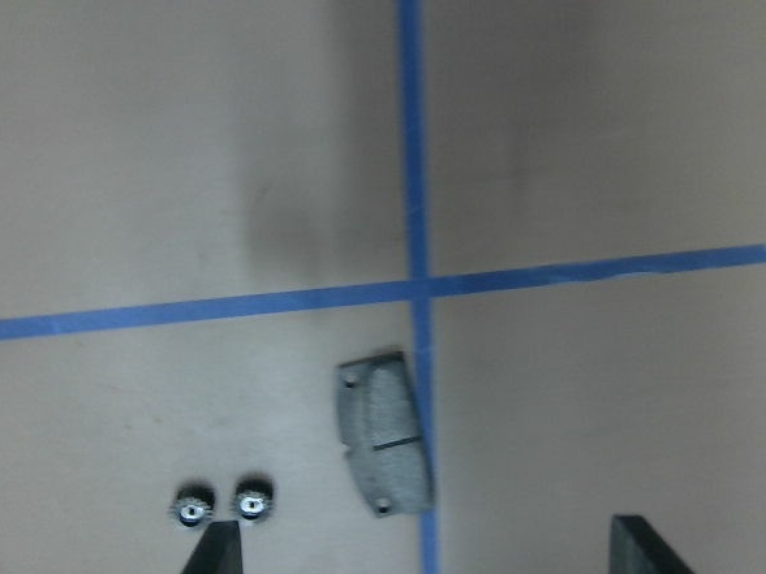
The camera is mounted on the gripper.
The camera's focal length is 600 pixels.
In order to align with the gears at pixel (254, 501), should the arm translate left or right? left
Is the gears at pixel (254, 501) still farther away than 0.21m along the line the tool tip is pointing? no
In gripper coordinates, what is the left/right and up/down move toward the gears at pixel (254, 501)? left by 0.076m, down by 0.057m
